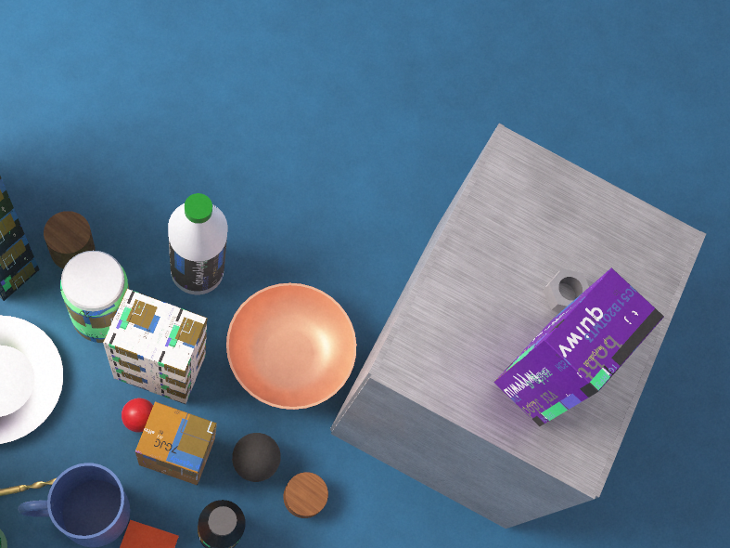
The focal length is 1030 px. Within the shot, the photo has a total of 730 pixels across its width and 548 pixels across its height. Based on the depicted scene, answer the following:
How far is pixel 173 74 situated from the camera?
54.30 inches

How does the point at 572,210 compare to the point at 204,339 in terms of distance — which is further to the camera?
the point at 204,339

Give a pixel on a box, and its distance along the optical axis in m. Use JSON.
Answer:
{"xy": [579, 348], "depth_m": 0.856}

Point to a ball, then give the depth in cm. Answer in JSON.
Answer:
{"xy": [256, 457], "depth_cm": 117.4}

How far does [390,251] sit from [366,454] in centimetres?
26.8

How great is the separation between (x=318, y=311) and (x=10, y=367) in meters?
0.373

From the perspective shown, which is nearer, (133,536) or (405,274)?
(133,536)

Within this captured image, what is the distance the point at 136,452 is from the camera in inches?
44.00

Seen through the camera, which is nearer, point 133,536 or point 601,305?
point 601,305

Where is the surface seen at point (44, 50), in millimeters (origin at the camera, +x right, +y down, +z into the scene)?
(-424, -296, 1361)

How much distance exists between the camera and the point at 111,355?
3.682ft

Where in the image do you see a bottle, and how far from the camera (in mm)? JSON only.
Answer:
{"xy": [221, 526], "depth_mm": 1093}

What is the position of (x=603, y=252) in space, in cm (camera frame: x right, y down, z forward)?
(24.7, -2.3, 106.2)

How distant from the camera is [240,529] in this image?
3.677 feet

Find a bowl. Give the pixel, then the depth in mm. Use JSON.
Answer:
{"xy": [291, 345], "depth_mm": 1278}

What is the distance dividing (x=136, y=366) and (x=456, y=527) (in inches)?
16.94

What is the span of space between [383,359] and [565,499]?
23.3 centimetres

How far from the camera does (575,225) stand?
3.502 ft

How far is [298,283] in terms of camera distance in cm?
126.0

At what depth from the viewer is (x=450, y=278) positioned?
102.6 cm

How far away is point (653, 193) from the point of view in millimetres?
1437
